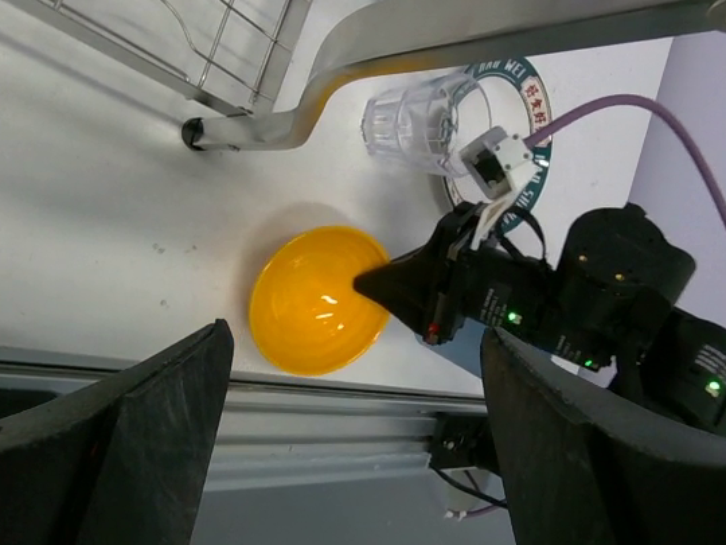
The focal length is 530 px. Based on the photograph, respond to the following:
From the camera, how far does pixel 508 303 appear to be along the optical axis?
14.46 inches

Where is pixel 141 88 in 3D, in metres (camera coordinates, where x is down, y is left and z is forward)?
(-0.124, 0.148, 0.355)

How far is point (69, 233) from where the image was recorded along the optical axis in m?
0.343

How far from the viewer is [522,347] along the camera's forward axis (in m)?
0.123

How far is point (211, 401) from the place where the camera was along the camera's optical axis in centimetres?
13.4

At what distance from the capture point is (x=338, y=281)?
0.455 metres

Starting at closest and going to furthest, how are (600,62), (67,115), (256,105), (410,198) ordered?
(67,115) → (256,105) → (410,198) → (600,62)

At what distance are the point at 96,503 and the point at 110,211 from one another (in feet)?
1.032

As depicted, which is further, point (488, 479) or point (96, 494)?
point (488, 479)

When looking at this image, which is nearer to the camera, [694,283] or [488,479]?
[488,479]

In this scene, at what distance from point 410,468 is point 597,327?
14.07 inches

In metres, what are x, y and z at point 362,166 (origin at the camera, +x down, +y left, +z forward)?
(-0.098, 0.000, 0.486)

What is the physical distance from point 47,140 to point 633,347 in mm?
383

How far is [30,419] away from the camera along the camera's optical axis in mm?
84

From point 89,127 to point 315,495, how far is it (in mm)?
387

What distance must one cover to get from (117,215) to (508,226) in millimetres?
426

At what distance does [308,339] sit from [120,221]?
173mm

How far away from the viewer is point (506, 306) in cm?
36.9

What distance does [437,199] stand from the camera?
55.8cm

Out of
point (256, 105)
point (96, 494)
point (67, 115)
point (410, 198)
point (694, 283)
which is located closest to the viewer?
point (96, 494)

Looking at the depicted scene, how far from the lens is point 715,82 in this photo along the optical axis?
837 millimetres

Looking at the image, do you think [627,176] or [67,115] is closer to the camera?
[67,115]

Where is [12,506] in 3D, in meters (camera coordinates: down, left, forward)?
(0.028, 0.041, 0.063)
